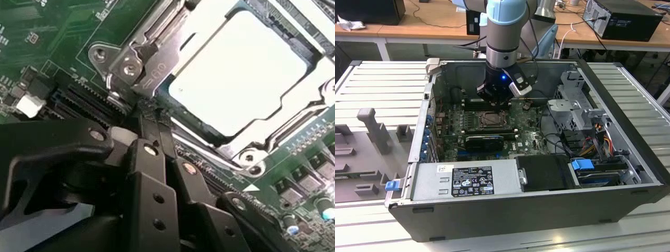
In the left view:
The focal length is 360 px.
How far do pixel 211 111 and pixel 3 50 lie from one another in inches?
3.54

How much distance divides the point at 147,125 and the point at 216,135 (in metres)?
0.039

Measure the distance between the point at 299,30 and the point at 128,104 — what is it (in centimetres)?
7.2

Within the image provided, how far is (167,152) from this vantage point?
0.423 feet

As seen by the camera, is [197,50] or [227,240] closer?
[227,240]

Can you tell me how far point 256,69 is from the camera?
0.474 ft

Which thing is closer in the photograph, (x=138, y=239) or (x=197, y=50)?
(x=138, y=239)

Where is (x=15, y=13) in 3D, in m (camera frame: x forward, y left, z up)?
(0.134, 0.059, 0.044)

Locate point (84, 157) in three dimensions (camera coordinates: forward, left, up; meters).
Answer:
(0.101, 0.024, -0.009)

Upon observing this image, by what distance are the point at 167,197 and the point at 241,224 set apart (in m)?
0.030

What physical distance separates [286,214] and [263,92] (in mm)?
82

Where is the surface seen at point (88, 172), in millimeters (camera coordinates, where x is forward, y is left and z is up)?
(104, 24, -14)

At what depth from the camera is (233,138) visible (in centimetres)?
16.2

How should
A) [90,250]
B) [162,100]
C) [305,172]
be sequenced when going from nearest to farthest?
[90,250] < [162,100] < [305,172]

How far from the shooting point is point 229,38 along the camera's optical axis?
0.450 ft

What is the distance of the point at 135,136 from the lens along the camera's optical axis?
0.132 m

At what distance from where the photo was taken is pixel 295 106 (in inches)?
6.17

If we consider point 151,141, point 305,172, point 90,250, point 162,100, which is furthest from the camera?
point 305,172

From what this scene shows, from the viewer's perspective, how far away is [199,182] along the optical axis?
4.77 inches

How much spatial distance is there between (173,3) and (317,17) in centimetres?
5.4

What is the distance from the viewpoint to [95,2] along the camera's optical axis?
135mm

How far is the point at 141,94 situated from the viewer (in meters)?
0.149

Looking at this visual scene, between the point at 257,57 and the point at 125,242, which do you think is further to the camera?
the point at 257,57
